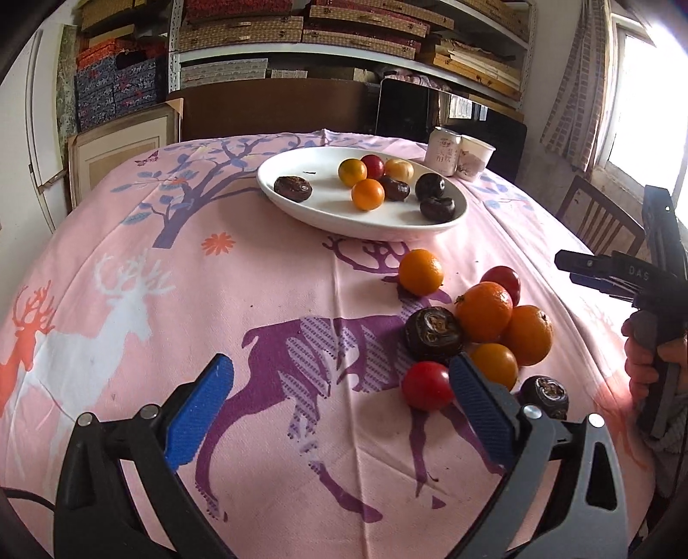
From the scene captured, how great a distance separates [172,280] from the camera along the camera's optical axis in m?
0.183

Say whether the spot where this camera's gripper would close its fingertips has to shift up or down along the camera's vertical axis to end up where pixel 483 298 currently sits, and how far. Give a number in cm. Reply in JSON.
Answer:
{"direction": "up", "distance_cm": 2.4}

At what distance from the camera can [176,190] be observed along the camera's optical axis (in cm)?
29.8

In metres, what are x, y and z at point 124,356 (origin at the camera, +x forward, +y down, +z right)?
(0.129, 0.049, -0.145)

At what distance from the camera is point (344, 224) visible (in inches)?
8.31

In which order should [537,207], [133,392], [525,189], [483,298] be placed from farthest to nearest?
[525,189] > [537,207] > [483,298] > [133,392]

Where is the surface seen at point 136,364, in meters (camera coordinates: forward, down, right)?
(0.128, 0.053, -0.132)

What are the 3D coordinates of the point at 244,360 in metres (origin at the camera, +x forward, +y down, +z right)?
(0.148, 0.047, -0.058)

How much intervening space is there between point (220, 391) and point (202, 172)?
366 millimetres

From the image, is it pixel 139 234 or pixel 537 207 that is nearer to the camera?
pixel 139 234

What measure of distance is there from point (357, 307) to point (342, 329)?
23mm

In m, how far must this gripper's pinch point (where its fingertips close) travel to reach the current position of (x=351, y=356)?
0.034

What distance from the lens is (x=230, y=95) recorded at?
2.739 ft

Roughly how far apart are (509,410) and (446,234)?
25.2 centimetres

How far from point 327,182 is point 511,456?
34.8 centimetres

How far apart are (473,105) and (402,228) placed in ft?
4.247

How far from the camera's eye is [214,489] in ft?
0.294

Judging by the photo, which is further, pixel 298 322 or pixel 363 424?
pixel 298 322

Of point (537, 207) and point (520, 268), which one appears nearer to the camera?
point (520, 268)

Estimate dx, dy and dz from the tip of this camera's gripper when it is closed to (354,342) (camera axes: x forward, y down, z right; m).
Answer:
(0.039, 0.004, 0.009)

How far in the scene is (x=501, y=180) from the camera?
0.482 meters

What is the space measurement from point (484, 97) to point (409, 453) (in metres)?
1.673

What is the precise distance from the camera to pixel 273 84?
85.8cm

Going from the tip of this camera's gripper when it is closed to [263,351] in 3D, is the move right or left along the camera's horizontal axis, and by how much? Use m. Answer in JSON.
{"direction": "left", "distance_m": 0.048}

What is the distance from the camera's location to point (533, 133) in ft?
3.547

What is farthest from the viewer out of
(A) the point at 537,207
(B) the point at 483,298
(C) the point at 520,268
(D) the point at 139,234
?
(A) the point at 537,207

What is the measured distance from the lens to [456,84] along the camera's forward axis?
1.042 metres
